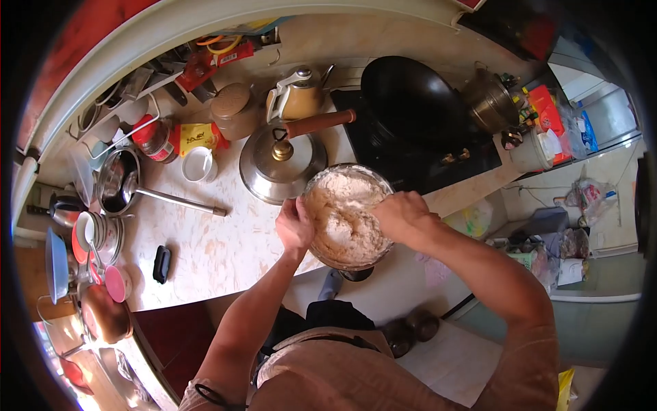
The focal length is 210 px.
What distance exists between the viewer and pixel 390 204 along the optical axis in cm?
34.5

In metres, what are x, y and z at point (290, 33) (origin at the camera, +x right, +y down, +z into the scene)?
(-0.113, -0.457, 0.411)

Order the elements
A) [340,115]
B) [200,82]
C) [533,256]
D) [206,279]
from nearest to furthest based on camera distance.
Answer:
1. [200,82]
2. [340,115]
3. [206,279]
4. [533,256]

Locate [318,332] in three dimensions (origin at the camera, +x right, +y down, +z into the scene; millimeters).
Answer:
(-31, 271, 391)

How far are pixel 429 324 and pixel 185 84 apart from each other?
145.1 centimetres

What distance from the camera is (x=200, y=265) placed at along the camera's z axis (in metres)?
0.481

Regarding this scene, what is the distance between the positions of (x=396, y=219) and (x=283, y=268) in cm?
21.7

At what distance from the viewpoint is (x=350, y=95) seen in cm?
64.3

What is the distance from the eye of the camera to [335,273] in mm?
1202

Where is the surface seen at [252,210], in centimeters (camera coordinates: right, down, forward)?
(-20.9, 1.2, 52.3)

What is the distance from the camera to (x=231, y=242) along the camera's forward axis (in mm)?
503

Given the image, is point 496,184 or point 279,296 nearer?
point 279,296

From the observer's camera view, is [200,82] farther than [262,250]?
No

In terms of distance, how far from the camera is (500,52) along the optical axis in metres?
0.537

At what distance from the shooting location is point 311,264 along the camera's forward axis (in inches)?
20.72

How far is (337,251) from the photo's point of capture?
48.3 cm

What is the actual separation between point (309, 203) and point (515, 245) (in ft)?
3.782

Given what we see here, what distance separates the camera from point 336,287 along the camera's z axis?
116.1 cm

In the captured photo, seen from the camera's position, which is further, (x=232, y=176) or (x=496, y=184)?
(x=496, y=184)

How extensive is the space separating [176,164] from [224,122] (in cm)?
23.6

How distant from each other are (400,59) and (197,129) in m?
0.624

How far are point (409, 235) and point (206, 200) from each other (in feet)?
1.658

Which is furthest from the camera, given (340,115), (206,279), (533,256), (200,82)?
(533,256)
